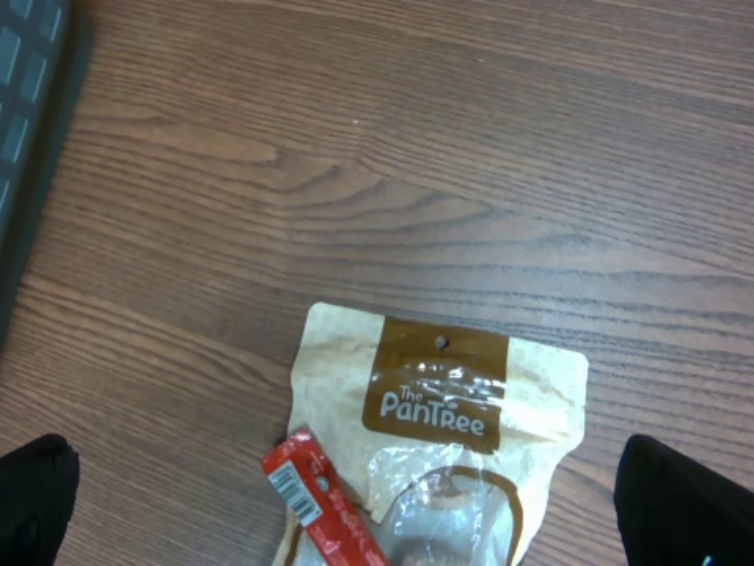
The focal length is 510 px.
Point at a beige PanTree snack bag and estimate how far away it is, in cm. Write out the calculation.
Location: (439, 407)
Edges: (290, 422), (554, 468)
Apparent size = sqrt((554 - 290)**2 + (468 - 422)**2) = 268 px
True size ~ 14.7 cm
Depth = focal length * true size / apparent size = 510 * 14.7 / 268 = 28.0 cm
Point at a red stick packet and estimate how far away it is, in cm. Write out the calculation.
Location: (299, 470)
Edges: (301, 526), (346, 495)
Apparent size = sqrt((346 - 301)**2 + (526 - 495)**2) = 55 px
True size ~ 2.9 cm
Depth = focal length * true size / apparent size = 510 * 2.9 / 55 = 26.9 cm
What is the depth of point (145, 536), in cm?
30.4
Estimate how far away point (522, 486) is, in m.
0.265
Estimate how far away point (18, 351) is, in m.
0.327
